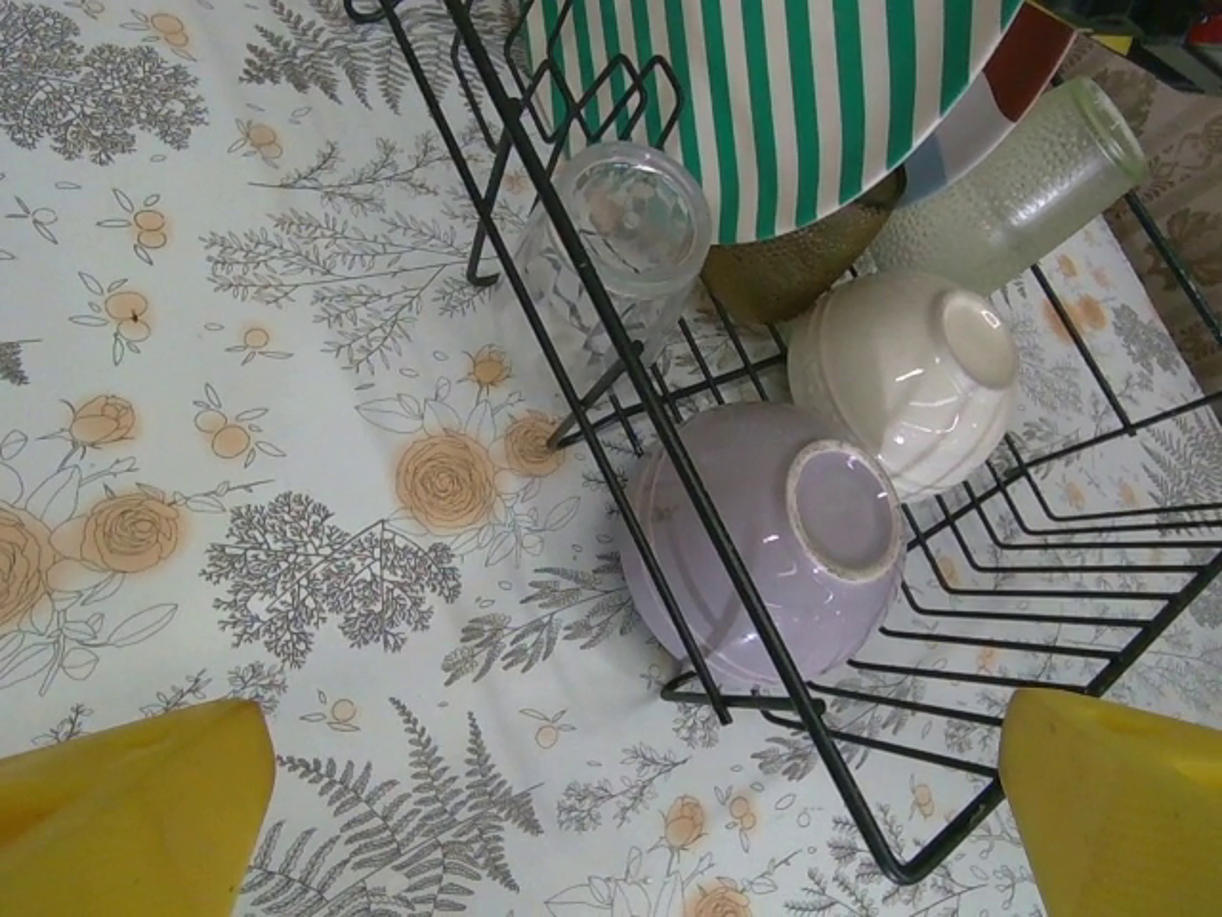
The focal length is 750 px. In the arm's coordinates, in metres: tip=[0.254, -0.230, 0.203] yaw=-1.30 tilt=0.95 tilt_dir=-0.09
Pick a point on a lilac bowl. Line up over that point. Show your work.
Lilac bowl: at (804, 501)
Spot straight below the gripper: (384, 769)
Error right in the image ~ 0.114 m
Error up in the image ~ 0.081 m
Image right, in the arm's axes = (cos(yaw), sin(yaw)) = (cos(-1.30), sin(-1.30)) = (0.267, -0.964)
Image up, in the arm's axes = (-sin(yaw), cos(yaw)) = (0.964, 0.267)
Move = error right * image right + error up * image up = 0.114 * (0.267, -0.964) + 0.081 * (0.964, 0.267) = (0.109, -0.088) m
New position = tip + move = (0.254, -0.230) + (0.109, -0.088) = (0.363, -0.318) m
Length of the move = sqrt(0.109**2 + (-0.088)**2) = 0.140 m
Lined up before the move (within 0.02 m)? 0.140 >= 0.02, so no
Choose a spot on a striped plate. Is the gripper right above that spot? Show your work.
Striped plate: at (812, 94)
Spot straight below the gripper: (384, 769)
Error right in the image ~ 0.105 m
Error up in the image ~ 0.223 m
Image right, in the arm's axes = (cos(yaw), sin(yaw)) = (cos(-1.30), sin(-1.30)) = (0.267, -0.964)
Image up, in the arm's axes = (-sin(yaw), cos(yaw)) = (0.964, 0.267)
Move = error right * image right + error up * image up = 0.105 * (0.267, -0.964) + 0.223 * (0.964, 0.267) = (0.243, -0.042) m
New position = tip + move = (0.254, -0.230) + (0.243, -0.042) = (0.497, -0.272) m
Length of the move = sqrt(0.243**2 + (-0.042)**2) = 0.247 m
Lined up (within 0.02 m)? 0.247 >= 0.02, so no
